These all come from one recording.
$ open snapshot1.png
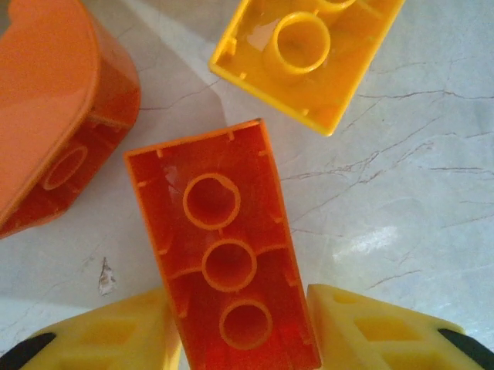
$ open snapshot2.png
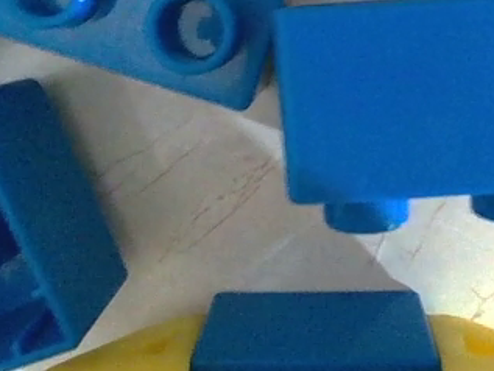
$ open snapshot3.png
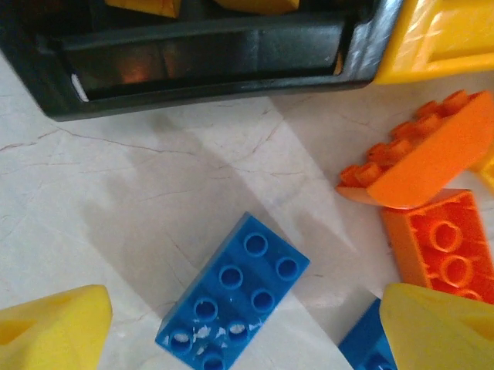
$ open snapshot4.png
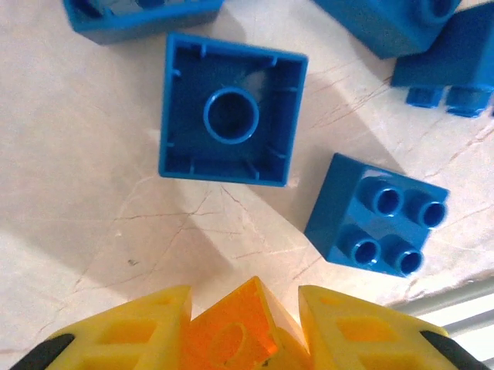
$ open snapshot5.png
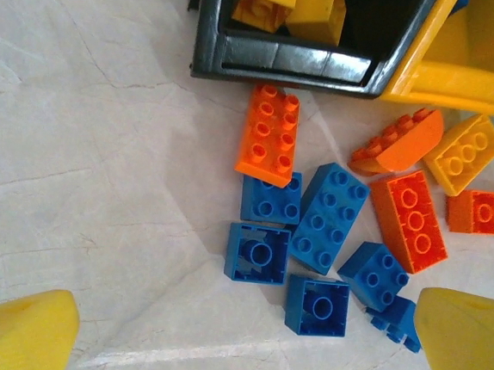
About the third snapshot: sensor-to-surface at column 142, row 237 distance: 137mm.
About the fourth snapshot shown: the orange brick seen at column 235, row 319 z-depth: 87mm.
